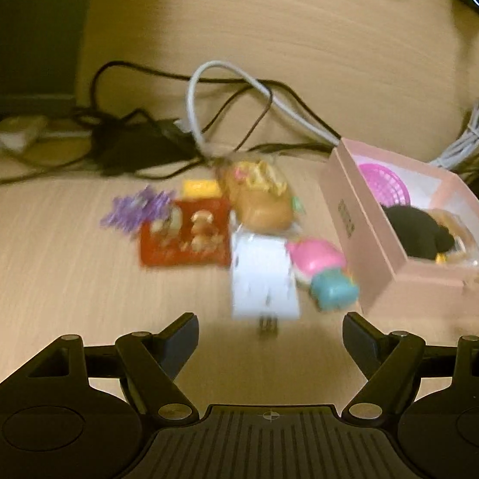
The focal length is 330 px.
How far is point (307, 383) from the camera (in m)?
0.201
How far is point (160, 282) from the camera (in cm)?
22.7
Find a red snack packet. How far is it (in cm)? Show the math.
Pixel: (193, 236)
Edge pixels: (140, 232), (228, 232)
Span in pixels = 228 - 140 = 88 px
Physical span ~ 6.9 cm
Distance from the camera = focal length * physical span / span in pixels = 330 * 6.9 / 88 = 25.9 cm
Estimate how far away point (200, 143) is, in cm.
29.6
